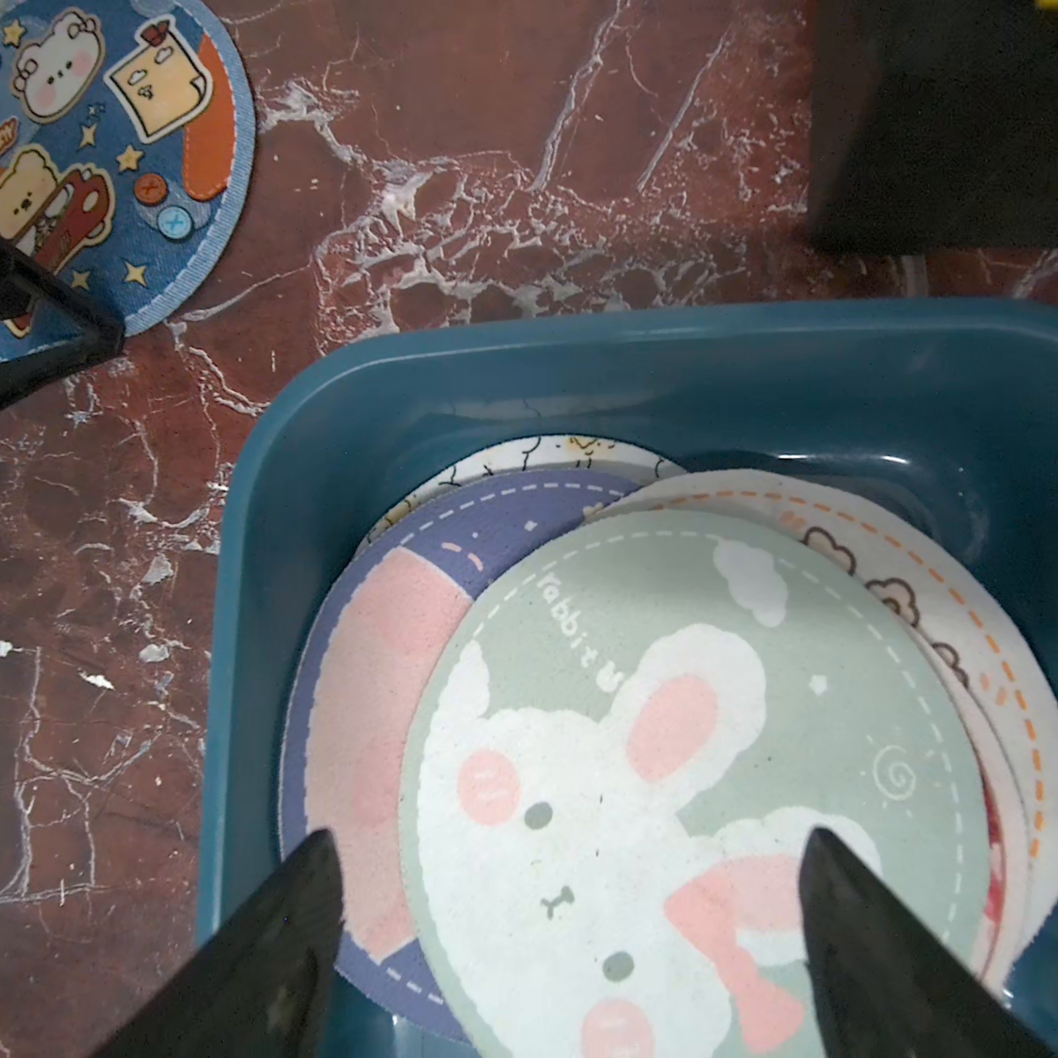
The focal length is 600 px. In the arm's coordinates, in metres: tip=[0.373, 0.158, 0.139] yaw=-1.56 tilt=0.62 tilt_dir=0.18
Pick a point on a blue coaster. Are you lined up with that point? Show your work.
Blue coaster: at (83, 134)
Where the gripper would land if lowered vertically: (601, 740)
Offset right in the image ≈ -0.236 m
Offset up in the image ≈ 0.235 m
Image right, in the arm's axes = (cos(yaw), sin(yaw)) = (cos(-1.56), sin(-1.56)) = (0.011, -1.000)
Image up, in the arm's axes = (-sin(yaw), cos(yaw)) = (1.000, 0.011)
Move = offset right * image right + offset up * image up = -0.236 * (0.011, -1.000) + 0.235 * (1.000, 0.011) = (0.232, 0.239) m
New position = tip + move = (0.373, 0.158) + (0.232, 0.239) = (0.605, 0.397) m
Distance to move = sqrt(0.232^2 + 0.239^2) = 0.333 m
Lined up (within 0.02 m)? 0.333 >= 0.02, so no
